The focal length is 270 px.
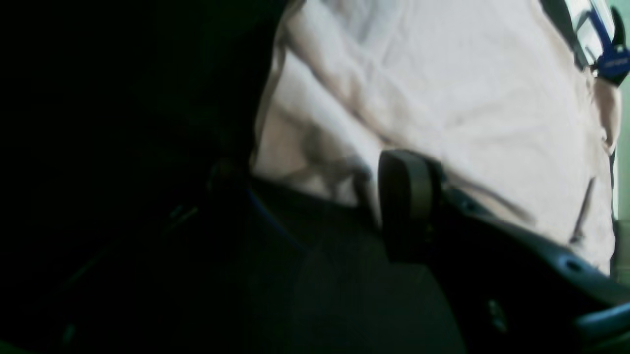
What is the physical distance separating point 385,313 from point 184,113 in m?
0.143

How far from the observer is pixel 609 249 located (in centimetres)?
36.5

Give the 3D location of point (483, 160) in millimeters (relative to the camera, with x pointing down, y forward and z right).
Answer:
(-16, 227, 139)

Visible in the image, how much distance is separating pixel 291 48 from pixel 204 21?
3.7cm

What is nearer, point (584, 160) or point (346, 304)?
point (346, 304)

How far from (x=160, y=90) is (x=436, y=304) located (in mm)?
191

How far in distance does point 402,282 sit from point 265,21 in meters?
0.158

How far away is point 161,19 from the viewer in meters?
0.103

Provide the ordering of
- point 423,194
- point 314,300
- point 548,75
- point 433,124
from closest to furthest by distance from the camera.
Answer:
1. point 423,194
2. point 314,300
3. point 433,124
4. point 548,75

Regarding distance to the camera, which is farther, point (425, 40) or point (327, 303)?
point (425, 40)

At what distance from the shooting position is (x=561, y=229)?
12.20 inches

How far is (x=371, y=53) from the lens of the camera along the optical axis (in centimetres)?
16.1

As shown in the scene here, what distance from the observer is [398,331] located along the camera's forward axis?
0.505 ft

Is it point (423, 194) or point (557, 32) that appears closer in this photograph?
point (423, 194)

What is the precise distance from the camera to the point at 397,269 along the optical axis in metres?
0.156

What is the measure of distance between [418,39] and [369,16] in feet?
0.157

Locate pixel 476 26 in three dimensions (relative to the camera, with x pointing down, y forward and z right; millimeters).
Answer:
(-138, 239, 141)

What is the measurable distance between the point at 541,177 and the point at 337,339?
0.293 m

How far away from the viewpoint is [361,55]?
0.441 feet

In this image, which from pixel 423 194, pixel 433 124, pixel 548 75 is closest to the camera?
pixel 423 194

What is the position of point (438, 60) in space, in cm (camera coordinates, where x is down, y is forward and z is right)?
(-9.0, 20.2, 8.9)

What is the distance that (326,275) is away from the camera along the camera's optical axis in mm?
130

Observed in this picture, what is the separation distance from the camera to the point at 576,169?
352mm
